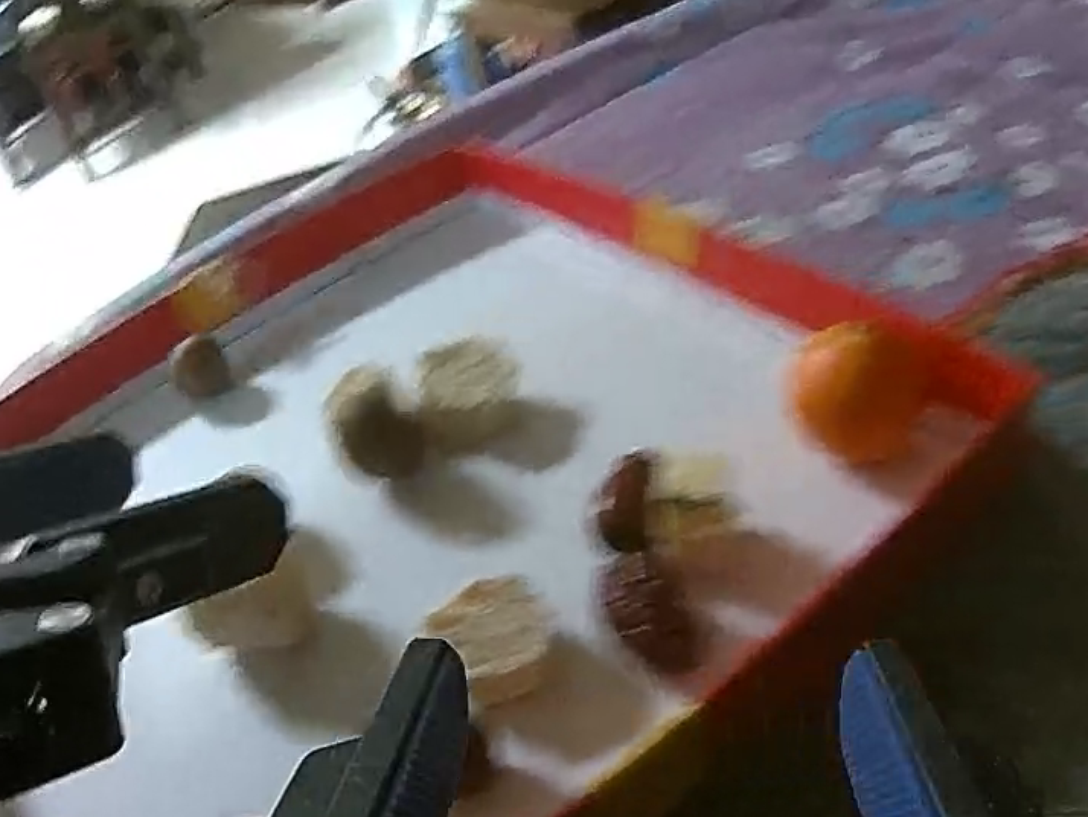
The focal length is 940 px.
The physical width of the orange @ (855, 386) comes out to 33mm.
